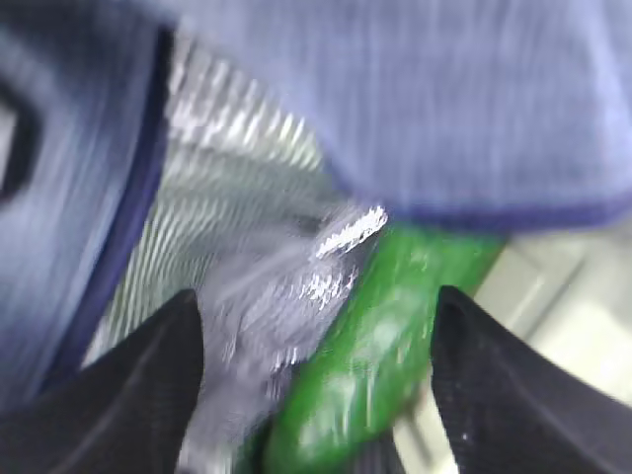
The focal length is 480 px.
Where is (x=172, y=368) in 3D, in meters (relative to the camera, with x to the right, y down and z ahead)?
(-0.029, 0.030, 0.097)

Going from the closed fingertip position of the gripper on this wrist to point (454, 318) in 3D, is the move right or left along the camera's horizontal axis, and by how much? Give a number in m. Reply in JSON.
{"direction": "right", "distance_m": 0.030}

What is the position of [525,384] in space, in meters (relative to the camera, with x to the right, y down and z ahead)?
(0.032, 0.026, 0.076)

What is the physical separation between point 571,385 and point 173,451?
76 millimetres

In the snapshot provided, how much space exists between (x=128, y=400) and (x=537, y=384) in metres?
0.064

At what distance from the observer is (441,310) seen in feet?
0.357

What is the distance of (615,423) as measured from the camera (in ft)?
0.215

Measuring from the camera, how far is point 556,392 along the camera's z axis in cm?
7.4

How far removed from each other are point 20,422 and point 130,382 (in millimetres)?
16

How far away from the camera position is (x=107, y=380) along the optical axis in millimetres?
79

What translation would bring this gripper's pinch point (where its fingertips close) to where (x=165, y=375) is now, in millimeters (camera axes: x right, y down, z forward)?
(-28, 5, -27)

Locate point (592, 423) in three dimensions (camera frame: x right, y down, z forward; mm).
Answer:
(37, 27, 66)

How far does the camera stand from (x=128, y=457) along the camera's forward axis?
7.7 cm

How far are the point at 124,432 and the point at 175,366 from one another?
0.079ft

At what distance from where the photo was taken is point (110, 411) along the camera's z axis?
0.070 metres

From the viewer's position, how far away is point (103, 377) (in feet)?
0.263

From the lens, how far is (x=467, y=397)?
9.5 cm

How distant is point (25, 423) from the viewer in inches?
2.66

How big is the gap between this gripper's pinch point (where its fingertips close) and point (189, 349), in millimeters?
31

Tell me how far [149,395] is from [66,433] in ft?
0.074

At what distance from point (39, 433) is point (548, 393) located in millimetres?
72
